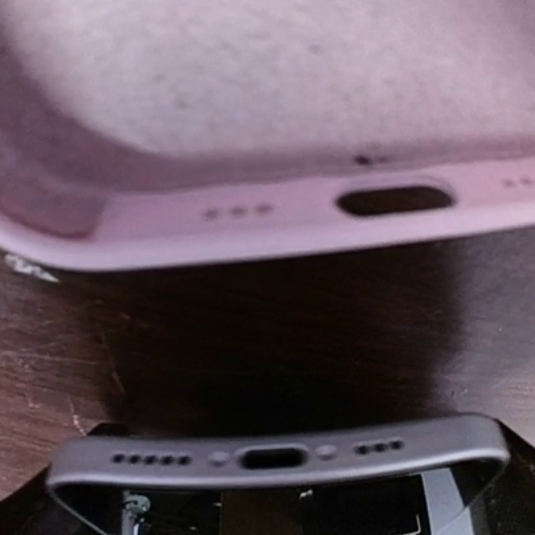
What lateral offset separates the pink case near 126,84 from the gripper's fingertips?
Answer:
Just about 1.9 cm to the left.
